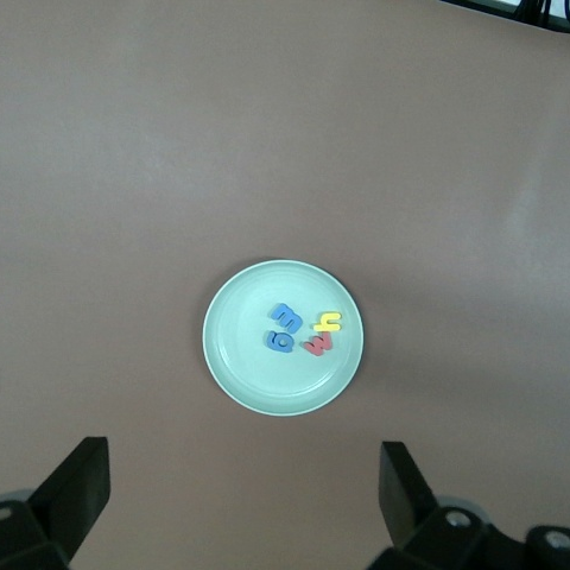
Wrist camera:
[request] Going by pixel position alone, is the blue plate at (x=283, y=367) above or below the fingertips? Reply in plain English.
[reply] In the picture, the blue plate at (x=283, y=367) is above the fingertips.
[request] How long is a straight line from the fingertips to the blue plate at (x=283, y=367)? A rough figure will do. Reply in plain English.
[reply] approx 0.44 m
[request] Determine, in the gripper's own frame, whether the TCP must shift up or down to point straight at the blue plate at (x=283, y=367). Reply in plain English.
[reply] Move the gripper down.
